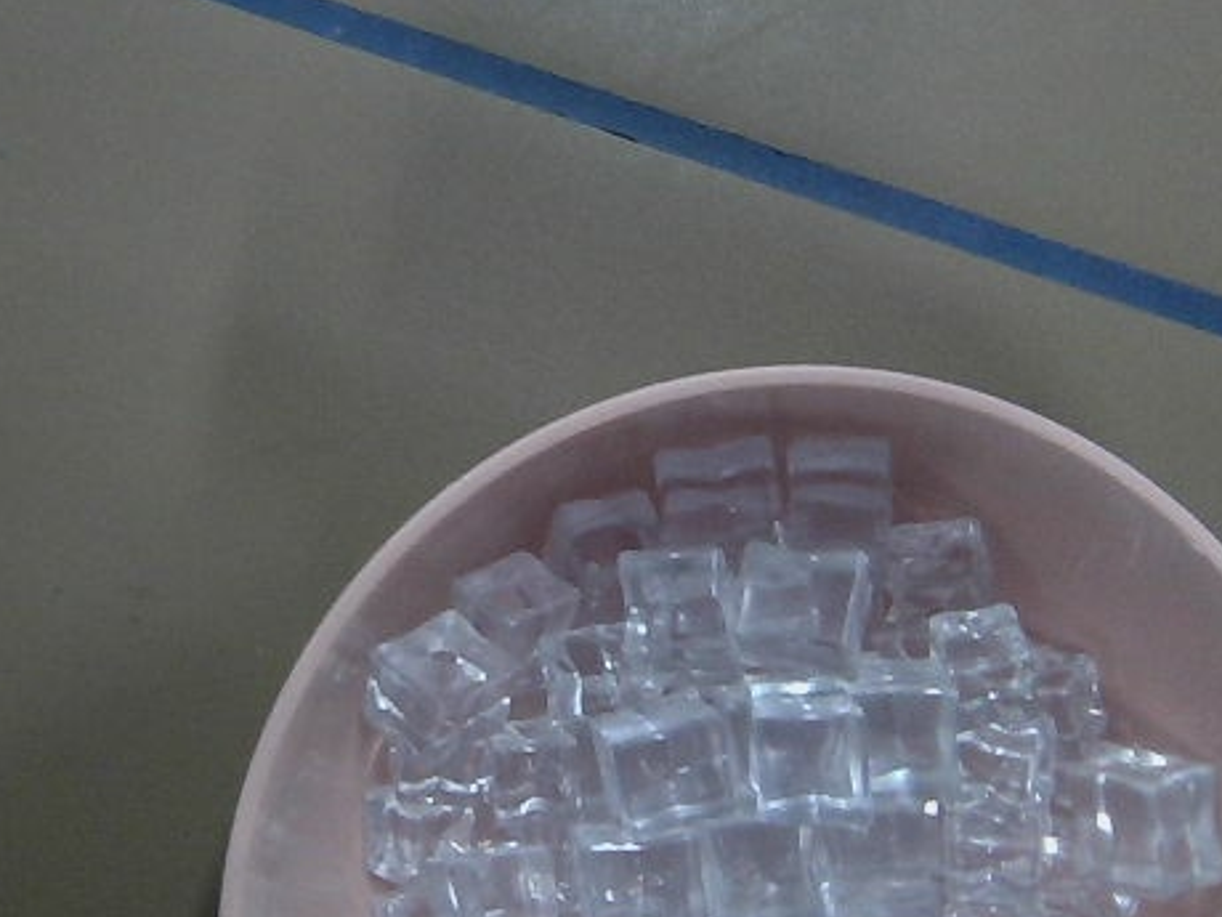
Prompt: Tell me the width of the ice located at (800, 599) in the real world. Answer in inches. Number only.
Response: 1.0

Prompt: Estimate the camera's range to the ice located at (800, 599). Answer in inches. Number only.
Response: 9.8

